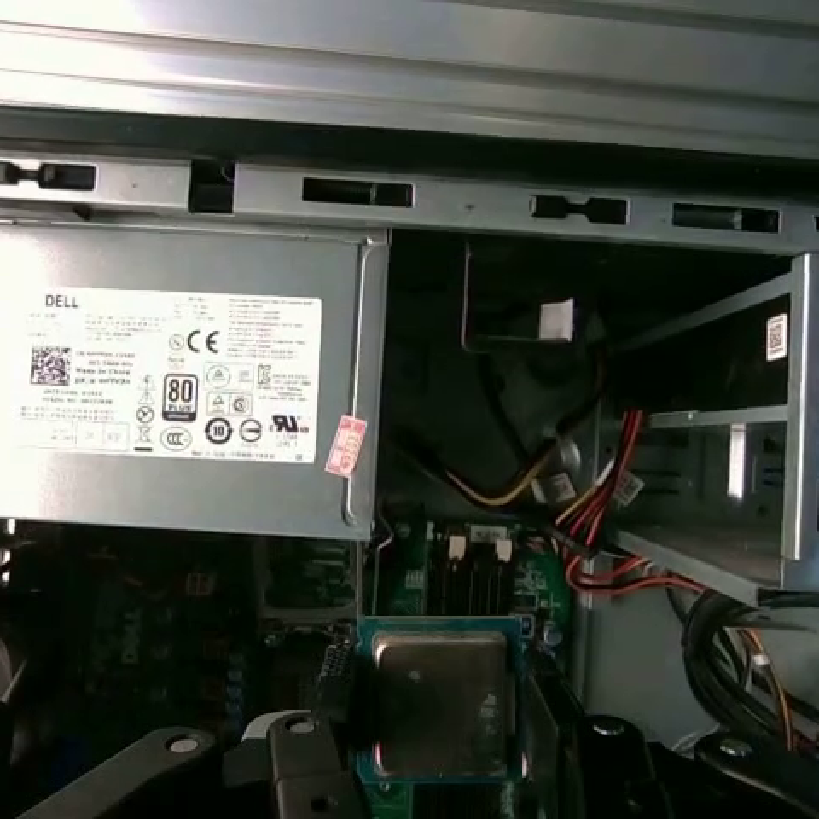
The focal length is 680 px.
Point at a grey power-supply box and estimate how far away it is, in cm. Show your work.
Position in the image: (147, 374)
Opposite edges: (122, 525), (141, 220)
Size in the image = √((141 - 122)² + (525 - 220)²) = 306 px
Actual size ≈ 7.8 cm
Distance from the camera = focal length · actual size / size in the image = 680 · 7.8 / 306 = 17.3 cm
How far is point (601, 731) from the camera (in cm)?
10.9
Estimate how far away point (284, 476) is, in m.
0.173
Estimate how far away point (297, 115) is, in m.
0.162
